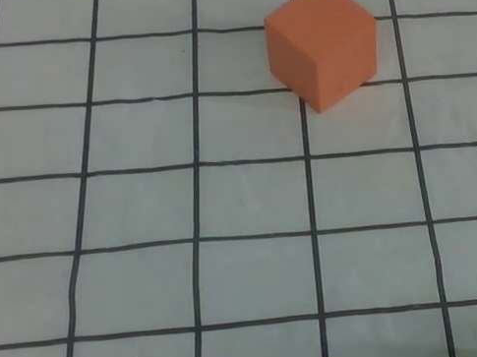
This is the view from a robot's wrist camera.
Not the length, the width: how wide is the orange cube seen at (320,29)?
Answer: Width-wise, the orange cube seen at (320,29) comes in at 5.0 centimetres.
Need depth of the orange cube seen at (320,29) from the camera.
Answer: Along the camera's viewing axis, the orange cube seen at (320,29) is 37.9 centimetres out.
